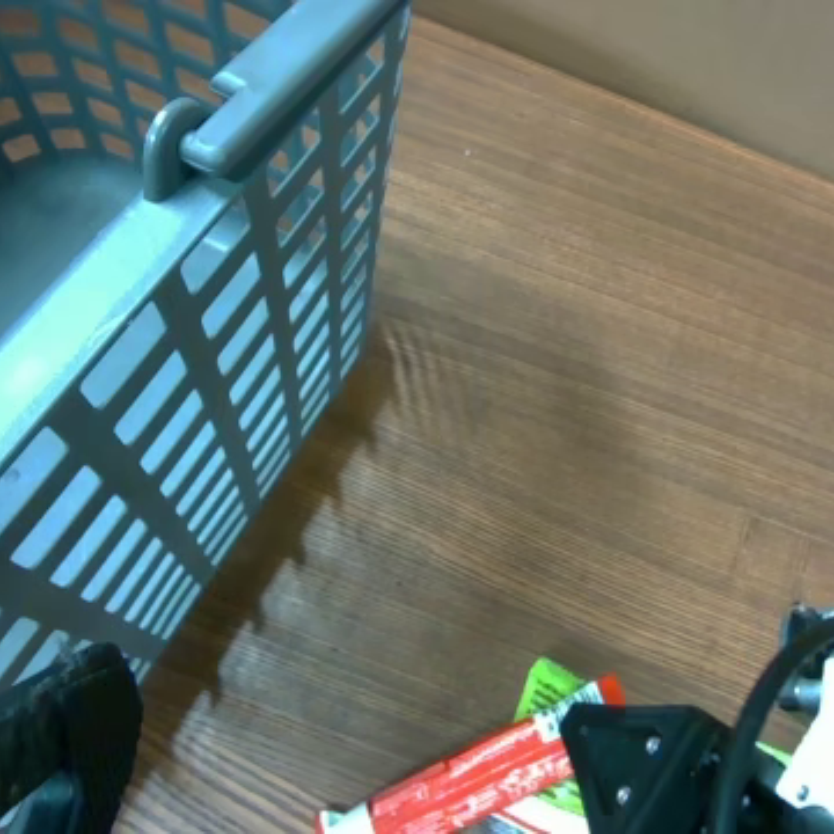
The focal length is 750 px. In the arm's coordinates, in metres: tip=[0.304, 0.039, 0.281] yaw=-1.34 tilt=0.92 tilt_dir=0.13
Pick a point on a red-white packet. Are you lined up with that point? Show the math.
Red-white packet: pixel (510, 765)
Where the gripper would land, going straight down: (433, 761)
Error right in the picture ≈ 0.033 m
Error up in the picture ≈ -0.002 m
Picture right, in the arm's axes = (cos(yaw), sin(yaw)) = (cos(-1.34), sin(-1.34)) = (0.229, -0.973)
Picture up, in the arm's axes = (-sin(yaw), cos(yaw)) = (0.973, 0.229)
Move = error right * picture right + error up * picture up = 0.033 * (0.229, -0.973) + (-0.002) * (0.973, 0.229) = (0.006, -0.033) m
New position = tip + move = (0.304, 0.039) + (0.006, -0.033) = (0.310, 0.006) m
Length of the move = sqrt(0.006^2 + (-0.033)^2) = 0.034 m
Lined up (within 0.02 m)? 0.034 >= 0.02, so no
